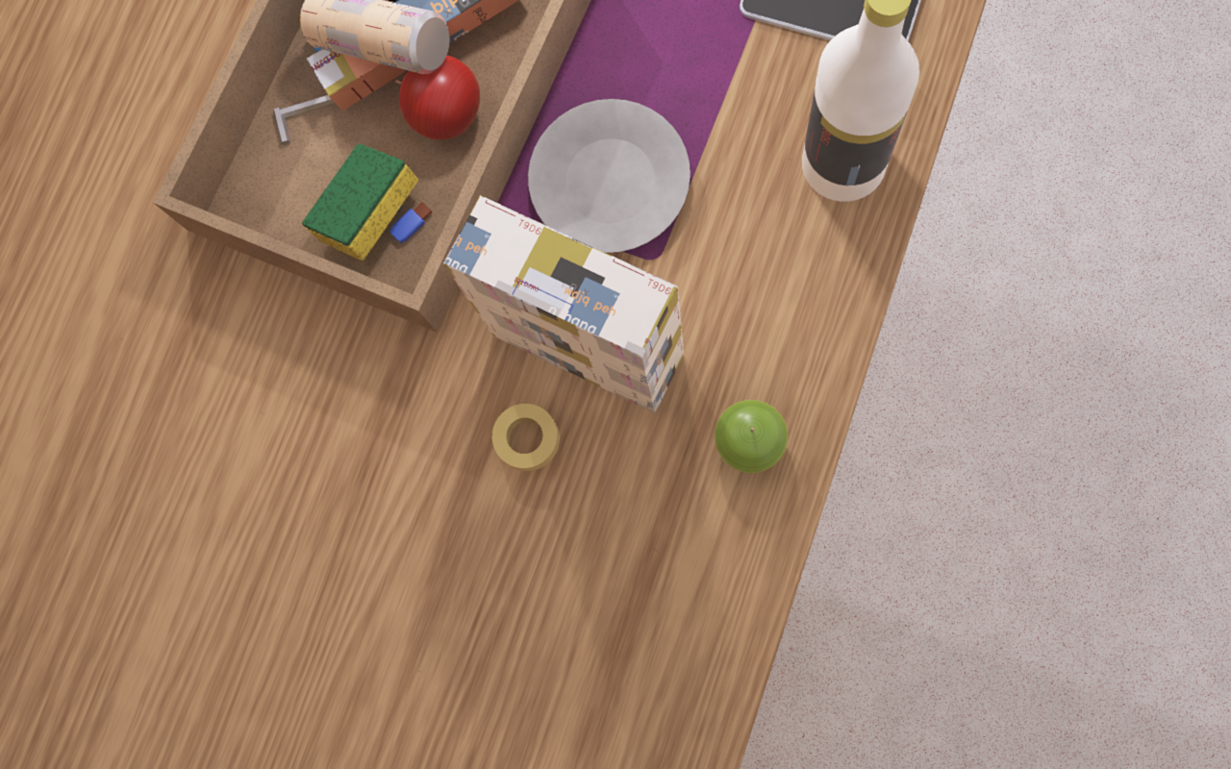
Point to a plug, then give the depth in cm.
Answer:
(410, 223), 116.1 cm

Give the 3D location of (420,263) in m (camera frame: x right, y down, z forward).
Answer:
(-0.177, -0.110, 1.162)

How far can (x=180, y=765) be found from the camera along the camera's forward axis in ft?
3.57

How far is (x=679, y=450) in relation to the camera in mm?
1113

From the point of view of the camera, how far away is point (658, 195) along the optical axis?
1154 millimetres

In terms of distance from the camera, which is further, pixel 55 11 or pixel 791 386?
pixel 55 11

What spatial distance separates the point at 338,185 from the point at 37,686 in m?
0.51

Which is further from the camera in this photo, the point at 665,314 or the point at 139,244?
the point at 139,244

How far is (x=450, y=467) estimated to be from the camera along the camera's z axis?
1.12 metres

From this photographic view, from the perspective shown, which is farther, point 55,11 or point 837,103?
point 55,11

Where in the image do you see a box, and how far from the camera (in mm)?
(569,303), 920 mm

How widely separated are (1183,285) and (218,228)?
4.577 feet

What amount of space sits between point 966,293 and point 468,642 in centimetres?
107.9

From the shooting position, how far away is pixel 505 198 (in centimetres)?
117.2

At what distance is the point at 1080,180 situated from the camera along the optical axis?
75.04 inches

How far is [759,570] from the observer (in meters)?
1.09

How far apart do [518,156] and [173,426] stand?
0.40 meters

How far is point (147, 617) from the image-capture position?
43.99 inches

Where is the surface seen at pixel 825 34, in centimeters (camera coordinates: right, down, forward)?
(19.3, -32.2, 117.4)
